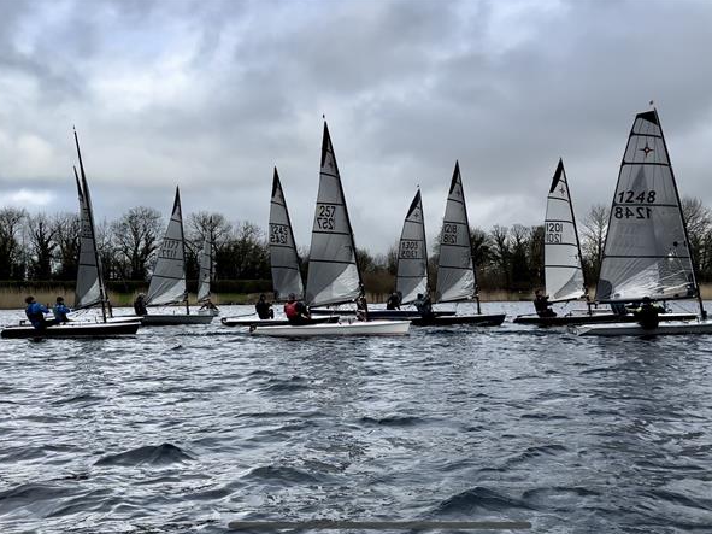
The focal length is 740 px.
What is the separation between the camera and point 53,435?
10249 mm

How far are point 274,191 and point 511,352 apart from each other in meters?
17.7

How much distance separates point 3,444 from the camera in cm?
967

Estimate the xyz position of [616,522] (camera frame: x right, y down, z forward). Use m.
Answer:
(2.13, 2.09, 5.99)

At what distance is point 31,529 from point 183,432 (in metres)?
4.17

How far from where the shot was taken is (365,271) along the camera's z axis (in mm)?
70374

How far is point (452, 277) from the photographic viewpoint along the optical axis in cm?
3611

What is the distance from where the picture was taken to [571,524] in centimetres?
597

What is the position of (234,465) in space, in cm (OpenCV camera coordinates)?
(-135, 221, 826)

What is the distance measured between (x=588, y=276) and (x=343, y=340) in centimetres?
4866

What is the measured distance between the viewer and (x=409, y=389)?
14182 mm

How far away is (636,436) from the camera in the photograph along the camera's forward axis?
30.3 ft

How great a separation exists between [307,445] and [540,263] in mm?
71475

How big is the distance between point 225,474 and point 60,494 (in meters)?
1.62

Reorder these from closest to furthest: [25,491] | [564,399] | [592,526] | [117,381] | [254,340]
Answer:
[592,526] → [25,491] → [564,399] → [117,381] → [254,340]

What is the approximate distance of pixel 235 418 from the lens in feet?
37.4

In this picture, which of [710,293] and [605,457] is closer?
[605,457]

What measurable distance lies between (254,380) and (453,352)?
24.5ft

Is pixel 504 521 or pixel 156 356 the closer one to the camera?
pixel 504 521

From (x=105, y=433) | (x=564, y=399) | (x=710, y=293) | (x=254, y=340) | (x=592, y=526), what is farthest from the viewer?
(x=710, y=293)

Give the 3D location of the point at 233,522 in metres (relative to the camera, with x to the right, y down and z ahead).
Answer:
(-1.01, 2.11, 6.13)

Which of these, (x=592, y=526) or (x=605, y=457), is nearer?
(x=592, y=526)

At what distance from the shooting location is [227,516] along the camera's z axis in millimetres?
6346
